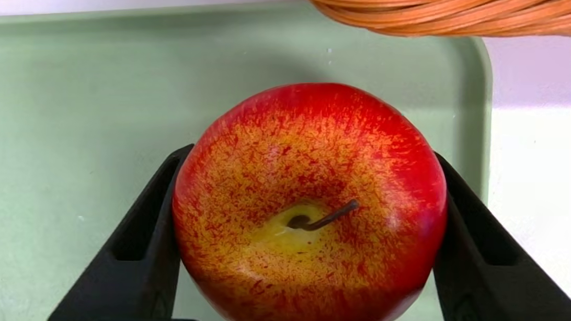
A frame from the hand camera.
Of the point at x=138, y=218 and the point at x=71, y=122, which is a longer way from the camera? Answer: The point at x=71, y=122, it's more distant.
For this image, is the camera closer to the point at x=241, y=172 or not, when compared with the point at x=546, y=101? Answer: Yes
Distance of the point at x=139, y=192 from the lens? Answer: Close to 0.154 m.
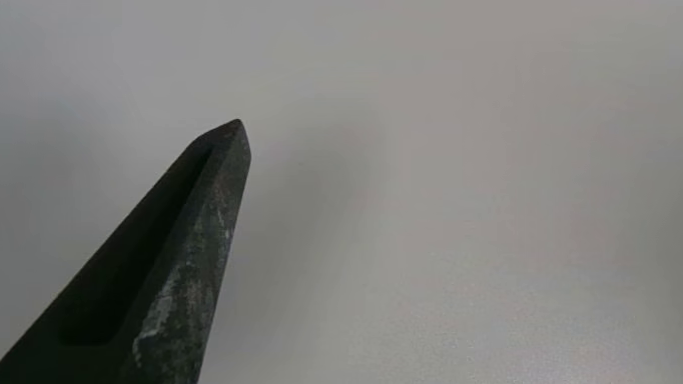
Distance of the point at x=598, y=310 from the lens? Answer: Close to 0.242 m.
